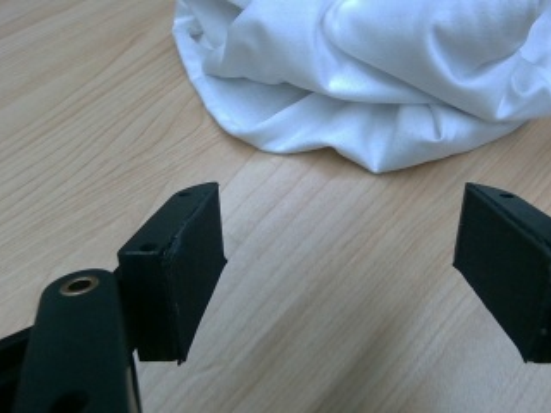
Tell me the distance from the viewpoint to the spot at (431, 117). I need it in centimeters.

15

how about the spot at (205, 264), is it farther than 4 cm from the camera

yes

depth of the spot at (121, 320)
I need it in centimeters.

6

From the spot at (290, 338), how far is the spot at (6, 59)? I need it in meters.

0.22

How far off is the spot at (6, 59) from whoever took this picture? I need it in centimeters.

22

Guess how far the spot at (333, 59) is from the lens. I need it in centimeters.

15

